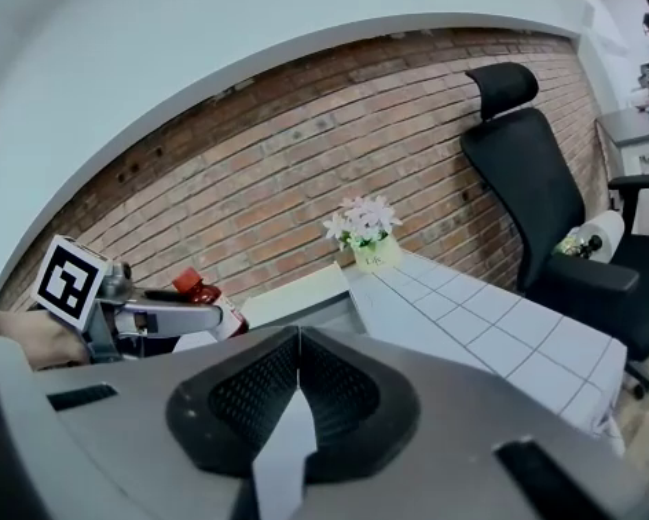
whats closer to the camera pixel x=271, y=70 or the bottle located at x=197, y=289 The bottle located at x=197, y=289 is closer.
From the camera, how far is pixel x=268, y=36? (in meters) Looks like 0.360 meters.
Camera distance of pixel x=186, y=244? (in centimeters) Looks like 60.2 centimeters.
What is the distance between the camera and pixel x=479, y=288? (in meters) Depth: 0.318 meters.
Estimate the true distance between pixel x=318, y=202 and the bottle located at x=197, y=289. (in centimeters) 47.9 centimeters
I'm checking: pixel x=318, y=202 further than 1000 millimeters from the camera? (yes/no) no
